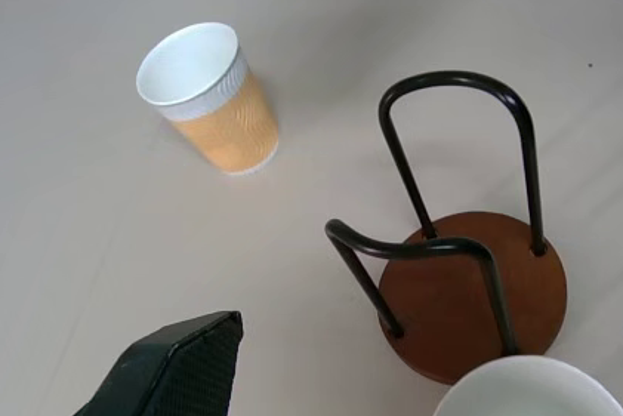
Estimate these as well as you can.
The actual length of the cup at 197,77 is close to 10.1 cm.
The cup at 197,77 measures 6.1 cm across.
The cup at 197,77 appears at a camera distance of 38.9 cm.
